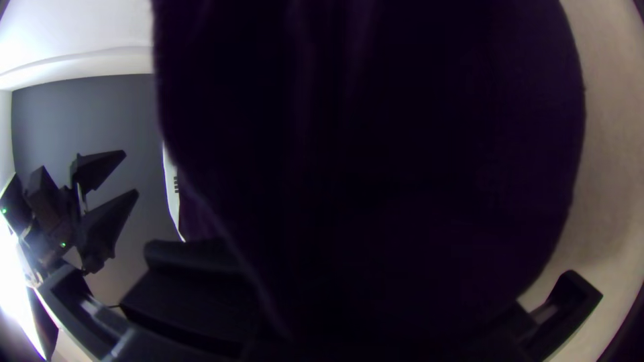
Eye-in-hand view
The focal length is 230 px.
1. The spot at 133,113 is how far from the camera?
103 cm
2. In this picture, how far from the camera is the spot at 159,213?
117 cm
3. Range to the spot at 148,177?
112 cm
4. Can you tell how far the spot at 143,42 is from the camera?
59 cm
